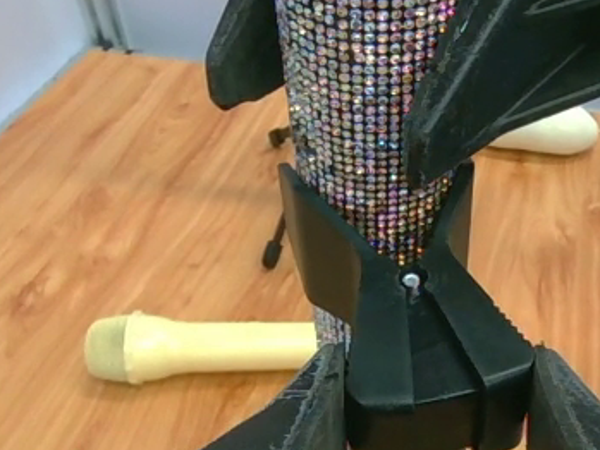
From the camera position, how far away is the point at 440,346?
137mm

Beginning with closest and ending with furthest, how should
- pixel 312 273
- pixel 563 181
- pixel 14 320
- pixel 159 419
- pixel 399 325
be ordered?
pixel 399 325, pixel 312 273, pixel 159 419, pixel 14 320, pixel 563 181

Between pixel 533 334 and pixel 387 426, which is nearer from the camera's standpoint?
pixel 387 426

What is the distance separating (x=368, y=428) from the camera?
0.130 m

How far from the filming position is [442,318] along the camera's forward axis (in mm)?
140

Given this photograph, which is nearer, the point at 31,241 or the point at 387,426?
the point at 387,426

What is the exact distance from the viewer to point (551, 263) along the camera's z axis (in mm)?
579

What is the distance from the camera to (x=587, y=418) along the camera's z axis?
3.85 inches

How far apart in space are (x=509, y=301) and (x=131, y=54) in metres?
0.549

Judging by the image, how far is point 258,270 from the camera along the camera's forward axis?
0.612 metres

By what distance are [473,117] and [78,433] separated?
43.9 centimetres

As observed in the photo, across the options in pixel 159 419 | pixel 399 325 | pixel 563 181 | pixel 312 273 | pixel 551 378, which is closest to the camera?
pixel 551 378

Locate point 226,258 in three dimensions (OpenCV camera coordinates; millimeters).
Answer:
(-57, 28, 626)

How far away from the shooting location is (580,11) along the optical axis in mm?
155

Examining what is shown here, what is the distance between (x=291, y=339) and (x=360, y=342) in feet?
1.251

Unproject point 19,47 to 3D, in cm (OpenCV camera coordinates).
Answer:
(-28.2, -18.2, 85.0)

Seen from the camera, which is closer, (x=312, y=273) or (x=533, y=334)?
(x=312, y=273)

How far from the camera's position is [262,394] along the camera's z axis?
519mm

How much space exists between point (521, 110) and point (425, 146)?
1.30 inches

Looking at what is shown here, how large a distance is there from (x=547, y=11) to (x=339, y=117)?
1.82 inches

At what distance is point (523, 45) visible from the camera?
0.145 meters

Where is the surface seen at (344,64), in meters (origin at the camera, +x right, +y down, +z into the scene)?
(0.009, -0.029, 0.138)
